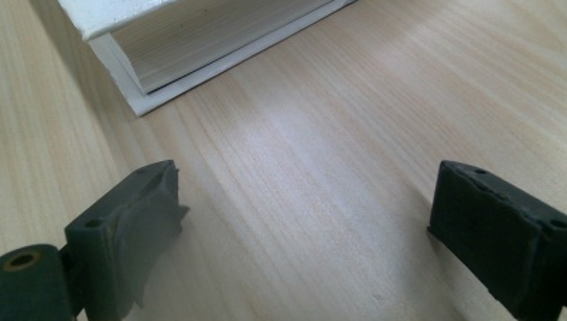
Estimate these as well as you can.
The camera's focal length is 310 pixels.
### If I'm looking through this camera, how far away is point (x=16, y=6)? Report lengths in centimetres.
15.0 centimetres

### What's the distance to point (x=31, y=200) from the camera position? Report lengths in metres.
0.102 metres

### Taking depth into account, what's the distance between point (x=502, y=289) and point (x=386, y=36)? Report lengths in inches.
4.6 inches

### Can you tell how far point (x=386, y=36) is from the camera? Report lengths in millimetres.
145 millimetres

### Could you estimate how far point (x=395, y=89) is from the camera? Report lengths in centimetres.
12.9 centimetres

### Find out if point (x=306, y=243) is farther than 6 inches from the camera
No

